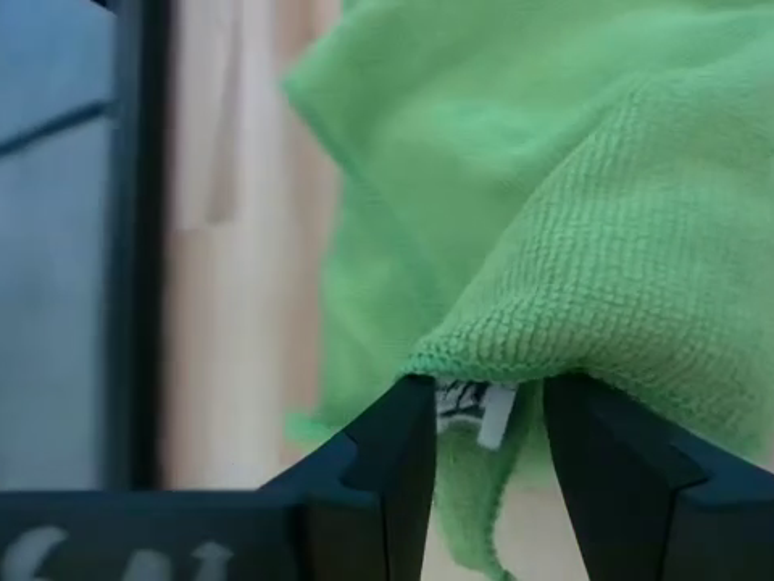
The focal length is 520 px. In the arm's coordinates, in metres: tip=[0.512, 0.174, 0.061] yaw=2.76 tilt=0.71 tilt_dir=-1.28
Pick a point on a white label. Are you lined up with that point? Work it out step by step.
White label: at (481, 409)
Spot straight below the gripper: (486, 386)
Gap right in the image ≈ -0.004 m
Gap up in the image ≈ -0.005 m
Image right, in the arm's axes = (cos(yaw), sin(yaw)) = (cos(2.76), sin(2.76)) = (-0.928, 0.372)
Image up, in the arm's axes = (-sin(yaw), cos(yaw)) = (-0.372, -0.928)
Move = gap right × image right + gap up × image up = -0.004 × (-0.928, 0.372) + (-0.005) × (-0.372, -0.928) = (0.006, 0.003) m
New position = tip + move = (0.512, 0.174) + (0.006, 0.003) = (0.518, 0.177) m
Distance to move = √(0.006² + 0.003²) = 0.007 m
Lined up (within 0.02 m)? 0.007 < 0.02, so yes
